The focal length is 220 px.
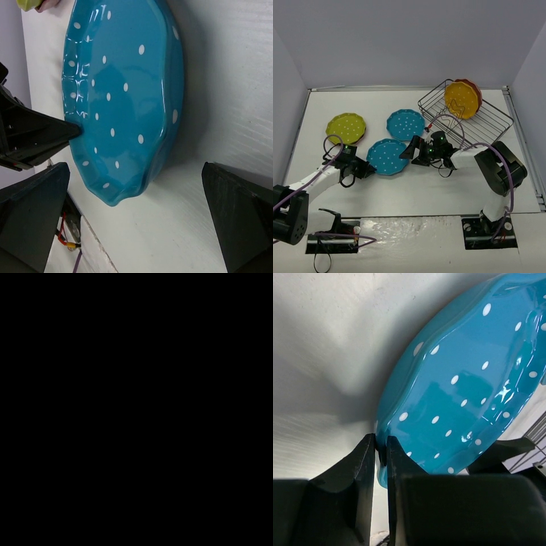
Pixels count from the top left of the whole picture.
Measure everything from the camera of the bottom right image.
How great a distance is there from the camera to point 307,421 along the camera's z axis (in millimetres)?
125

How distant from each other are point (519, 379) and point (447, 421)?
9.0 centimetres

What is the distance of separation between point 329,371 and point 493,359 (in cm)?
13.7

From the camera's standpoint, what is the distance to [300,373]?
10.2cm

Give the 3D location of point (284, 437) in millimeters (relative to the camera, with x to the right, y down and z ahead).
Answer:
(-72, 16, 122)

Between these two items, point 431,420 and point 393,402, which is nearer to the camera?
point 393,402

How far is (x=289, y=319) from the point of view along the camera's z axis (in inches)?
3.31

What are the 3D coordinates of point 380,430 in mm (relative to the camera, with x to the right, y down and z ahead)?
(-17, 13, 134)

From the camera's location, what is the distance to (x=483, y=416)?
0.790 ft

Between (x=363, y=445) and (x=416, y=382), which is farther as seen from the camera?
(x=416, y=382)

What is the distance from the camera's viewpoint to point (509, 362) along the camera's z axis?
20.8cm

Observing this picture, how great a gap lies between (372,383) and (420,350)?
3.8 cm

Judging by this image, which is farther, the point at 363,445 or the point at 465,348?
the point at 465,348

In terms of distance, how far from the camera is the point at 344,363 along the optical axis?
115 mm

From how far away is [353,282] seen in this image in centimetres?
9.1

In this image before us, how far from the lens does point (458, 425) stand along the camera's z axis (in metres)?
0.223

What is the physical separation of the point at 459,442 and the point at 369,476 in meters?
0.145
